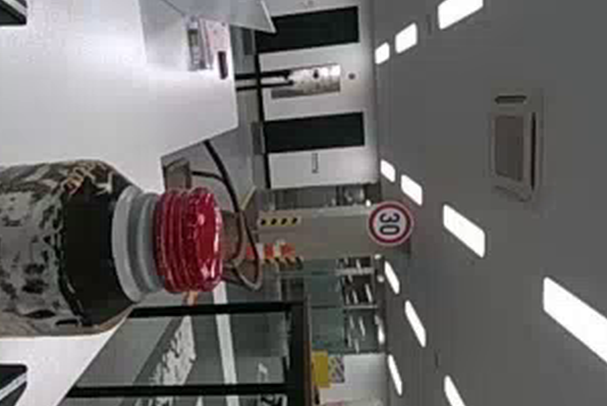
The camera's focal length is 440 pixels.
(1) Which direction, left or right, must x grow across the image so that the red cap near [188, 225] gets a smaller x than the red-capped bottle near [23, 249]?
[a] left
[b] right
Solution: [a]
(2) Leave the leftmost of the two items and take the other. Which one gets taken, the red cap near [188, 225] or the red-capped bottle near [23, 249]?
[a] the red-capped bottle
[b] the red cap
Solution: [b]
